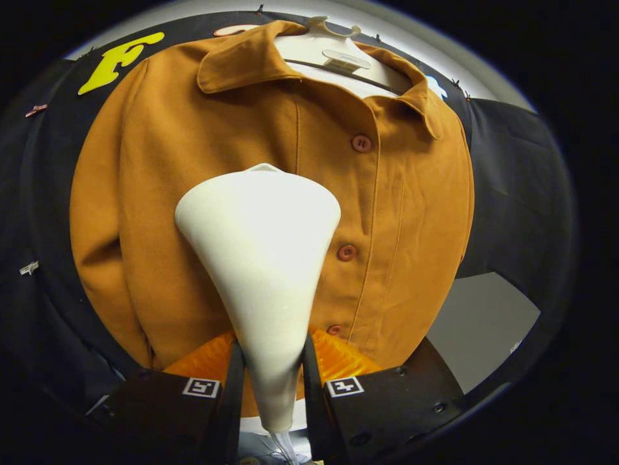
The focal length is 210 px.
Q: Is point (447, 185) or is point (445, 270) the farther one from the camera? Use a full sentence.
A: Of point (447, 185) and point (445, 270), the one farther from the camera is point (445, 270).
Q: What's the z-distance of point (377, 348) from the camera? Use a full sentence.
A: Point (377, 348) is at a depth of 8.5 inches.
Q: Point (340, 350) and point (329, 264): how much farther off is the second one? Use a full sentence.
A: Along the optical axis, point (329, 264) is offset behind point (340, 350) by 2.0 inches.
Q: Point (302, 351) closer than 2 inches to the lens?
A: no
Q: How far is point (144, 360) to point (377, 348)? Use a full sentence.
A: The vector from point (144, 360) to point (377, 348) has a length of 10.5 inches.
